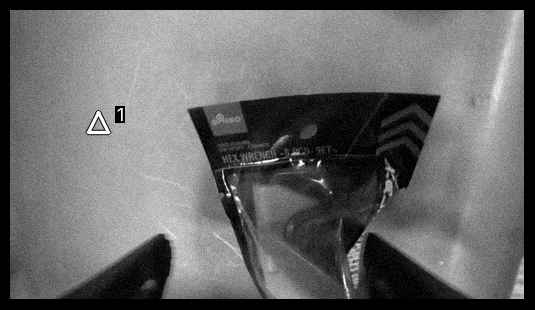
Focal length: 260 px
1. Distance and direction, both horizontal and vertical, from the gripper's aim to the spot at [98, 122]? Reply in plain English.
Move 2.9 inches left and 1.4 inches up.
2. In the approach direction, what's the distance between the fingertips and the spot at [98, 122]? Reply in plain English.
Approx. 1.5 inches.
